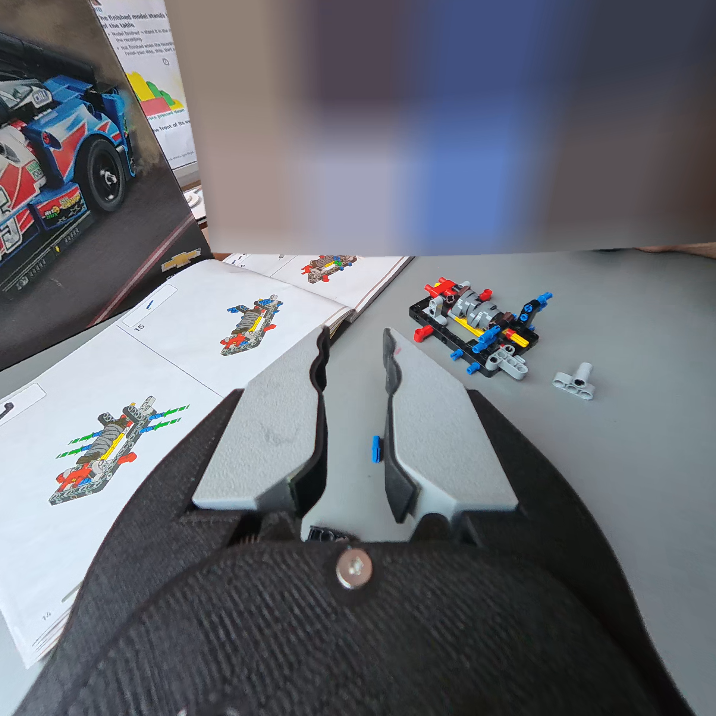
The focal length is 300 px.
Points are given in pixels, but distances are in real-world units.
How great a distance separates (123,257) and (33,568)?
248mm

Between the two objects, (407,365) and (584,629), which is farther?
(407,365)

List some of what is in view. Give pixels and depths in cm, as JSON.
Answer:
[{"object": "loose blue pin", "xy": [376, 449], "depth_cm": 18.2}, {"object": "loose grey connector", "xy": [575, 381], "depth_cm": 19.0}, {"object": "grey table", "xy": [619, 503], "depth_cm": 15.6}, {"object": "open instruction booklet", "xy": [155, 368], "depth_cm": 24.3}]

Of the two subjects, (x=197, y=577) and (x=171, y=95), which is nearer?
(x=197, y=577)

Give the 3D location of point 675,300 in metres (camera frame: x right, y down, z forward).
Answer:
(0.266, -0.048, 0.252)

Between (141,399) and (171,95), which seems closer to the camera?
(141,399)

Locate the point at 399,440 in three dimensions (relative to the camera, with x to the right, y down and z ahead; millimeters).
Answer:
(11, 21, 77)

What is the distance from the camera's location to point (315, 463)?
7.2 centimetres

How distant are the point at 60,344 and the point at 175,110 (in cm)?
30.4

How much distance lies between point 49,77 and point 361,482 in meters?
0.343

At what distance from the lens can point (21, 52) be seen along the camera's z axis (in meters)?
0.194

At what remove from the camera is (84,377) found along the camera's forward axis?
24.4 cm

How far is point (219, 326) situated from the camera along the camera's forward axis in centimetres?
26.9

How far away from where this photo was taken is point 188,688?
0.038m

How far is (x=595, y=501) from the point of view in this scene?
0.520ft

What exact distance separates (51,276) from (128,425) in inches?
6.33

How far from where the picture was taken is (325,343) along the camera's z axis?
12.6 cm

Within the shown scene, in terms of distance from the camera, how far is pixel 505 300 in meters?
0.269
